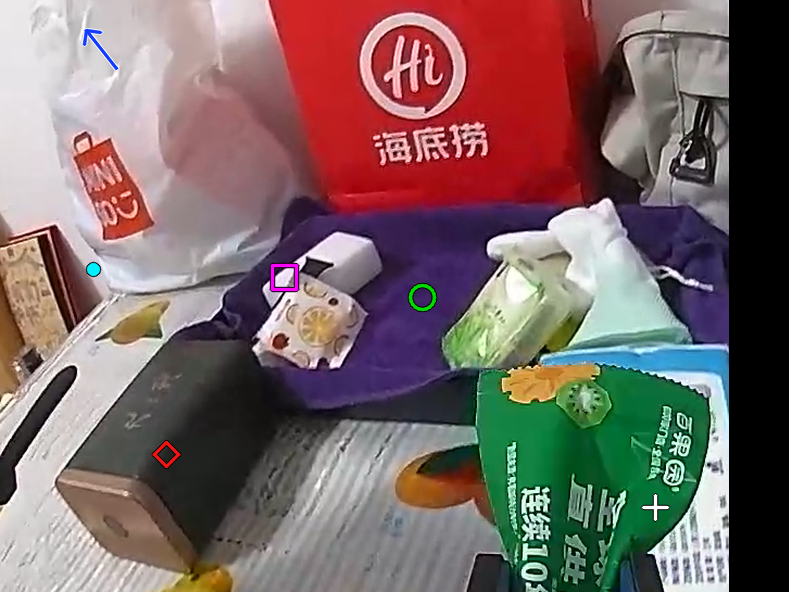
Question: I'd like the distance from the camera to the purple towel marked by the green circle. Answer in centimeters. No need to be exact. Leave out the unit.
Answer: 49

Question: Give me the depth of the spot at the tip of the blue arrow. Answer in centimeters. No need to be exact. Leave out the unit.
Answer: 49

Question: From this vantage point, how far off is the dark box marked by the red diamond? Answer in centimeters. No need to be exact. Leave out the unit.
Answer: 32

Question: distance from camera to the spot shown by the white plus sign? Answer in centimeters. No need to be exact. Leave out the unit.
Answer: 11

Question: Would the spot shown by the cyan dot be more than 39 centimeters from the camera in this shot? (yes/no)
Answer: yes

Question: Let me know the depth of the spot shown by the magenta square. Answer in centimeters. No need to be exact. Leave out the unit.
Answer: 51

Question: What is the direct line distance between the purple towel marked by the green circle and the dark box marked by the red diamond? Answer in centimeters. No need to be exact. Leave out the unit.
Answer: 23

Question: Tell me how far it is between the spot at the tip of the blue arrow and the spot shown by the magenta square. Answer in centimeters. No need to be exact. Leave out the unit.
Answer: 28

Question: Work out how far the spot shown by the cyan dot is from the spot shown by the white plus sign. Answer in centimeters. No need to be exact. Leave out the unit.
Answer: 97

